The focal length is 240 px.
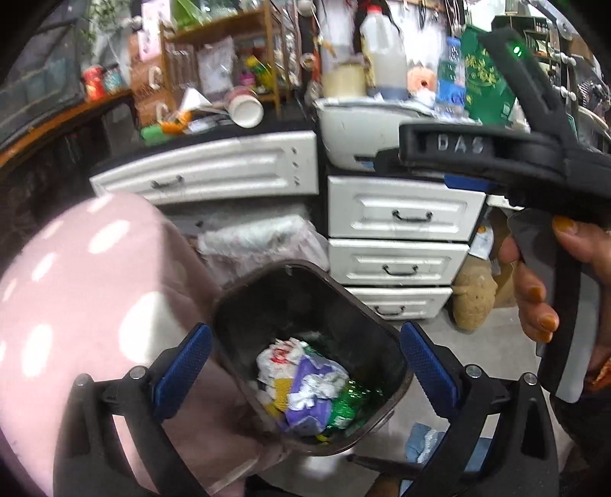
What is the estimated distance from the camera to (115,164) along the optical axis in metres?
0.506

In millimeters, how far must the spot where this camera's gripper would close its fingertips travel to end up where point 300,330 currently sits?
435

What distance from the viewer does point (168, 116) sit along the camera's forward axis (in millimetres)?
633

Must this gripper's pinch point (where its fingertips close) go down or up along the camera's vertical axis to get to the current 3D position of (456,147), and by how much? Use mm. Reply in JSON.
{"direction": "up", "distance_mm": 85}

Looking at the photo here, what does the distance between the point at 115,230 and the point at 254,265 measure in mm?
437

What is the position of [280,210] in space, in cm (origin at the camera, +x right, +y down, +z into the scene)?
(-7.2, -13.0, 64.9)

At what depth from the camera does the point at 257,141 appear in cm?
45.4

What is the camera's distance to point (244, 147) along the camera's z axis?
46.4cm

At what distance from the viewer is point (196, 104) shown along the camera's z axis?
50.5 centimetres

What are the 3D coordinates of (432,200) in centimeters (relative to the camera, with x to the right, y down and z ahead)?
(31.7, -14.2, 52.0)

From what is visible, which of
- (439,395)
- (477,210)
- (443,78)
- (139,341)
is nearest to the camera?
(439,395)

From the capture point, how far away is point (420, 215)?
21.48 inches

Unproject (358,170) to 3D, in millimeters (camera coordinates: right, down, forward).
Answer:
(120, -198, 506)

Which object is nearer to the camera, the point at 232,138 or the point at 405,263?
the point at 232,138

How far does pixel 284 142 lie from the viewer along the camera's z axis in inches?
17.80

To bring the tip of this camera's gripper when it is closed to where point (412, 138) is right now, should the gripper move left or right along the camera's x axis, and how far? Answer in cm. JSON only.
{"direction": "right", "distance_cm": 4.8}

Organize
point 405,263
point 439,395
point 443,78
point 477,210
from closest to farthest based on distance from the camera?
point 439,395 → point 443,78 → point 477,210 → point 405,263

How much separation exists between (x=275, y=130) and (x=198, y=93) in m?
0.320

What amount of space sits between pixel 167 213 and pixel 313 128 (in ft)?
2.157

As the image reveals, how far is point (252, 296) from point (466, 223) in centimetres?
58.9

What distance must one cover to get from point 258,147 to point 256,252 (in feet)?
0.919

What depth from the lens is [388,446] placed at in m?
0.536

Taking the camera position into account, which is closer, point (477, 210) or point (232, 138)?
point (232, 138)

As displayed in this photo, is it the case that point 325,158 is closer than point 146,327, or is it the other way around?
point 146,327

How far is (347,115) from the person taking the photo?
0.382m

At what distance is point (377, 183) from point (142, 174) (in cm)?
63.5

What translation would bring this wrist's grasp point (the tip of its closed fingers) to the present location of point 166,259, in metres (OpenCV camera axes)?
(-0.136, -0.032, 0.069)
